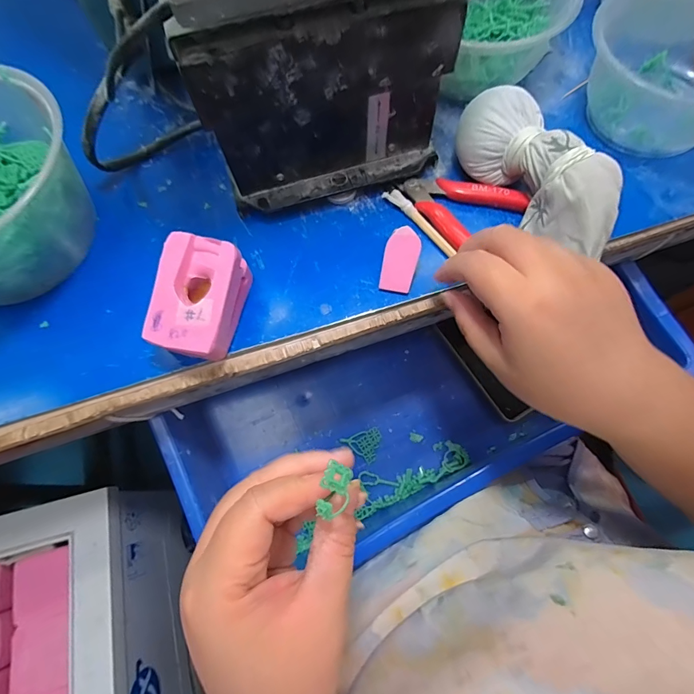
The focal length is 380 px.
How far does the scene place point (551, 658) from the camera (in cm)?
15.7

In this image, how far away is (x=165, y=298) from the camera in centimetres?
23.1

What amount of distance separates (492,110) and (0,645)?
23.94 inches

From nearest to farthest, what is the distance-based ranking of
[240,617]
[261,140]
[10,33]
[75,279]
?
1. [240,617]
2. [261,140]
3. [75,279]
4. [10,33]

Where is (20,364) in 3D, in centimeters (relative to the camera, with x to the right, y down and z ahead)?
(-22.3, 1.2, 25.9)

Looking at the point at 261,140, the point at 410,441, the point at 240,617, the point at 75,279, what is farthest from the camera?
the point at 410,441

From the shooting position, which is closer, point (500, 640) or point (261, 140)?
point (500, 640)

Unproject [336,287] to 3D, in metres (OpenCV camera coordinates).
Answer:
(-0.007, -0.043, 0.270)

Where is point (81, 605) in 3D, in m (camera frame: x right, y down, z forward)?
(-0.240, 0.234, 0.343)

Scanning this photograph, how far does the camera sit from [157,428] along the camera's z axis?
302 millimetres

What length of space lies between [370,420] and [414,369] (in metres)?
0.070

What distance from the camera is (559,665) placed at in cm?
15.4

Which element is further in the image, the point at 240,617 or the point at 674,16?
the point at 674,16

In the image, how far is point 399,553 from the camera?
0.946 feet

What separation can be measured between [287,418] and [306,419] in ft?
0.063

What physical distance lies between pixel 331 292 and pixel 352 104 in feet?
0.388

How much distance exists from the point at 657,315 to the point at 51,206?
1.510 ft

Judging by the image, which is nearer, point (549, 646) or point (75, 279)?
point (549, 646)

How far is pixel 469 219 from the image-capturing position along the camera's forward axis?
28.5cm

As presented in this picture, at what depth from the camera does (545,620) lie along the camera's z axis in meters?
0.171

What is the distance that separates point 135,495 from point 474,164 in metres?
0.467

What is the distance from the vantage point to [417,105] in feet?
0.840

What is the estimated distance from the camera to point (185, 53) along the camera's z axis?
7.53 inches
